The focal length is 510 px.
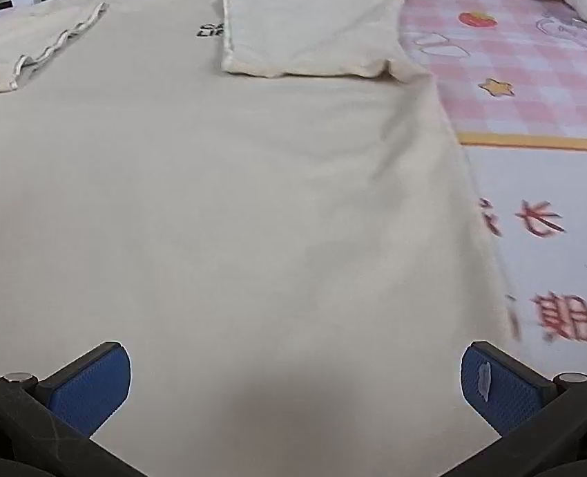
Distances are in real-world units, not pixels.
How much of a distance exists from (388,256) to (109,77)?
272 millimetres

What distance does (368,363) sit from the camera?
195 mm

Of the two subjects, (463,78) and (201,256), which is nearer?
(201,256)

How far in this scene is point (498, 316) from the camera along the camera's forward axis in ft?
0.674

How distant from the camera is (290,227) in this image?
25.0 cm

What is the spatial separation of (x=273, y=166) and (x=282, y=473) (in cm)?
16.8

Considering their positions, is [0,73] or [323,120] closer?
[323,120]

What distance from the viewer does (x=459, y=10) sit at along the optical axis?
44.8cm

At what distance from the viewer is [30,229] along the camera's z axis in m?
0.259

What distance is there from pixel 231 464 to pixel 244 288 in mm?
80

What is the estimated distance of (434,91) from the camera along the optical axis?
0.323 metres

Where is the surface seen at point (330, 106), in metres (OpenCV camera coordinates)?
(0.024, -0.085, 0.324)

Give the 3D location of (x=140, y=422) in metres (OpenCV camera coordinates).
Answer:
(-0.058, 0.070, 0.182)

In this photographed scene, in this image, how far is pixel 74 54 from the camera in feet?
1.392

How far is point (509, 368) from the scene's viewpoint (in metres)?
0.105

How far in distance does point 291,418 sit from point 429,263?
0.095 meters

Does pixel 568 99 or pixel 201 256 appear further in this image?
pixel 568 99
